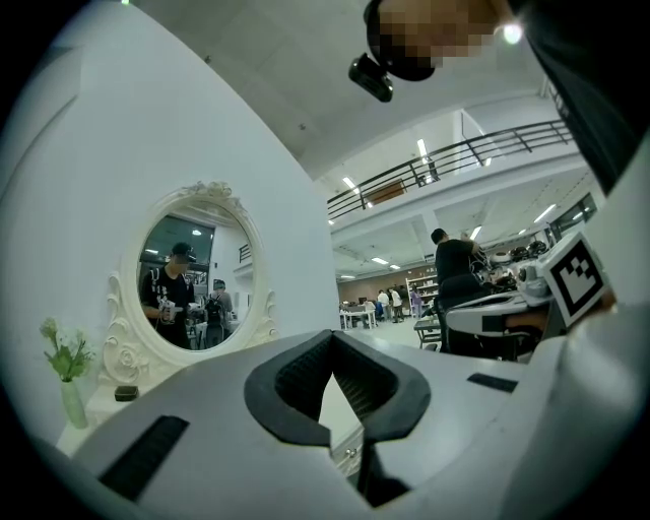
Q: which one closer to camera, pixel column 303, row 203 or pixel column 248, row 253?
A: pixel column 248, row 253
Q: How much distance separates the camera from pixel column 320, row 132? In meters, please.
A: 3.72
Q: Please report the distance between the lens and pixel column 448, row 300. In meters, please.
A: 1.13
